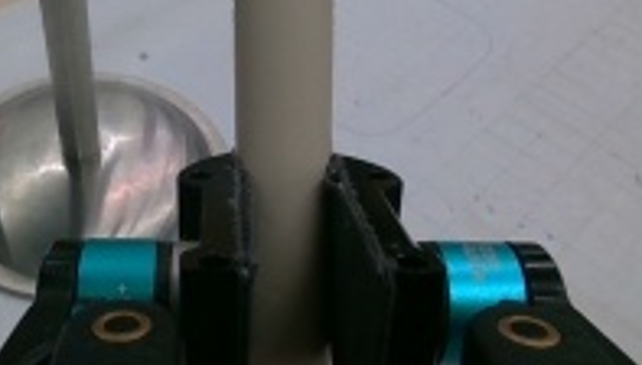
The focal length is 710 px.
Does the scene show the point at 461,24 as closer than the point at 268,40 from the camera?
No

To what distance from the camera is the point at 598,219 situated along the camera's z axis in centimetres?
38.2

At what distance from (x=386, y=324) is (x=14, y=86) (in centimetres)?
34.5

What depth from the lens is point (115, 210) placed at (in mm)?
322

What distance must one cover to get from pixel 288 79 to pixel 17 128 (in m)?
0.302

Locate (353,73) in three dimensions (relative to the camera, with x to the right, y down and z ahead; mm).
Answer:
(18, -65, 428)

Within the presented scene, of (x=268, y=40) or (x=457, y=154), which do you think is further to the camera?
(x=457, y=154)

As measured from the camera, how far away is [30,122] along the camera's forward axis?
1.145ft

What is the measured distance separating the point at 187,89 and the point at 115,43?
5.8 centimetres

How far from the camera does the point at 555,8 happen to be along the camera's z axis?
50.9cm

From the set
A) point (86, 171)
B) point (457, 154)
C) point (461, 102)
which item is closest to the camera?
point (86, 171)

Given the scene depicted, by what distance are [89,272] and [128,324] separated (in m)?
0.015

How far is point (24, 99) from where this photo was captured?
0.360 m

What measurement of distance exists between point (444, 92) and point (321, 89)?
35.2 centimetres

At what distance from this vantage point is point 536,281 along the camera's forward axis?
0.083 meters

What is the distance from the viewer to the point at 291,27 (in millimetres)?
84

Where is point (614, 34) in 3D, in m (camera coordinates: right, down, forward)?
(0.190, -0.098, 0.497)

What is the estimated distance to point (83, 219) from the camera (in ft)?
1.031

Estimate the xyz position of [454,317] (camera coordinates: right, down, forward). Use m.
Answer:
(0.014, 0.014, 0.078)

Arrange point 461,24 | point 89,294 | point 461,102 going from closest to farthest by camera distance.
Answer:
point 89,294 → point 461,102 → point 461,24

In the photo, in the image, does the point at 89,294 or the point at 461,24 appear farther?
the point at 461,24

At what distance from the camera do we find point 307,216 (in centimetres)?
9.2

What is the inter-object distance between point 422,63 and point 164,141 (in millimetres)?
173
